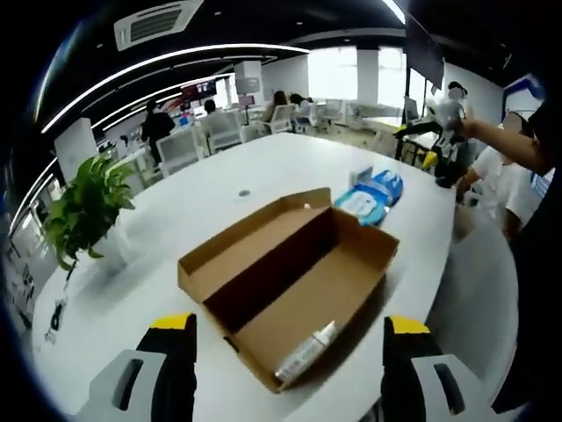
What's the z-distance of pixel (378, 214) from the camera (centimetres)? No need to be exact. 43 cm
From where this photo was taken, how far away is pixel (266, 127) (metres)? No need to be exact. 2.77 m
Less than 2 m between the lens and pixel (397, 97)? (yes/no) no
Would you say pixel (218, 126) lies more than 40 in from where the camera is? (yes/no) yes
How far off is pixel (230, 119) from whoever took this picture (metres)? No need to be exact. 2.16 m
